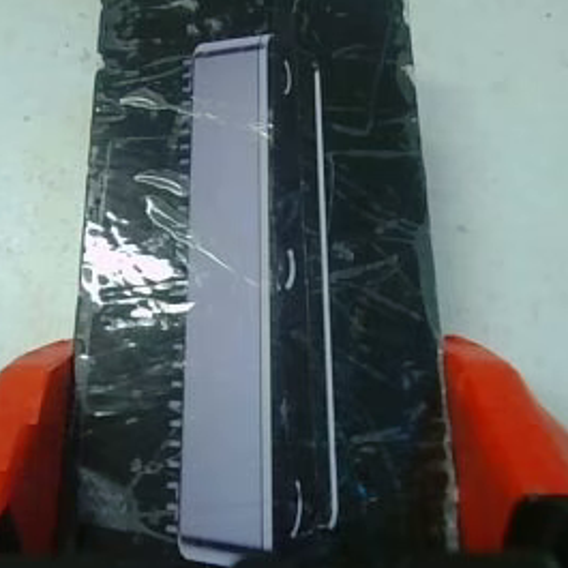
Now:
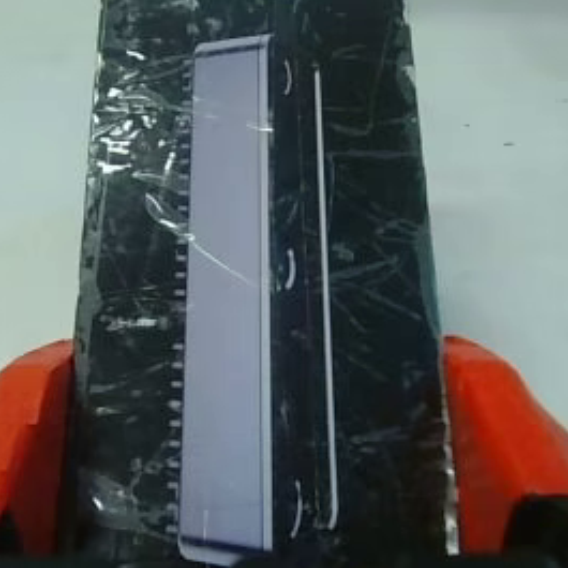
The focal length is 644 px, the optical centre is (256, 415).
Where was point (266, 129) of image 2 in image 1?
moved
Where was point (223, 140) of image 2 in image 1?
moved
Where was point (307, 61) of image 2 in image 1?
moved
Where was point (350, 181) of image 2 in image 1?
moved
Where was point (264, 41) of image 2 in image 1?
moved
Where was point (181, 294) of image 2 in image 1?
moved
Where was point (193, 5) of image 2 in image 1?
moved
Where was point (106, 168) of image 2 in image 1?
moved
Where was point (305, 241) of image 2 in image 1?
moved
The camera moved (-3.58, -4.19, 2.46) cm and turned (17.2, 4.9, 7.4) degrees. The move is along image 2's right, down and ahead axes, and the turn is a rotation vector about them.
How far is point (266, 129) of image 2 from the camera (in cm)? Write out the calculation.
In image 1: it moved, so can't triangulate
Estimated depth ≈ 12.1 cm
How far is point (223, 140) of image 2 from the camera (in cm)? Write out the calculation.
In image 1: it moved, so can't triangulate
Estimated depth ≈ 12.0 cm
